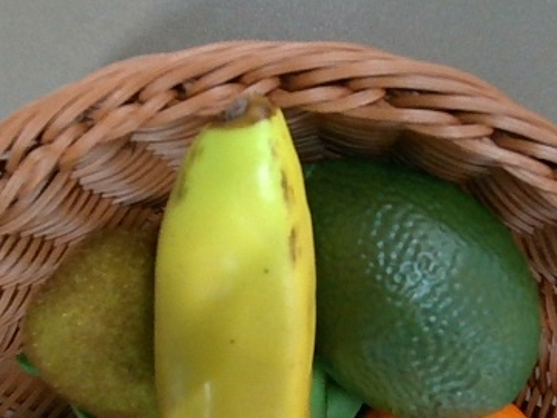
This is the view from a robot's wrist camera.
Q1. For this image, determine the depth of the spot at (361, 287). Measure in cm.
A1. It's about 14.3 centimeters away.

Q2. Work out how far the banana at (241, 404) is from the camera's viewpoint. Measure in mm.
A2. 126 millimeters or so.

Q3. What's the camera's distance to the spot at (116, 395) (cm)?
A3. 16.1 centimeters.

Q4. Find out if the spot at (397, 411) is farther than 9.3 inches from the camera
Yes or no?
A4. No

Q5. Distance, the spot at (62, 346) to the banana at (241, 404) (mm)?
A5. Roughly 61 millimeters in a straight line.

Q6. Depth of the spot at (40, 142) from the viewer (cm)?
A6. About 13.9 centimeters from the camera.

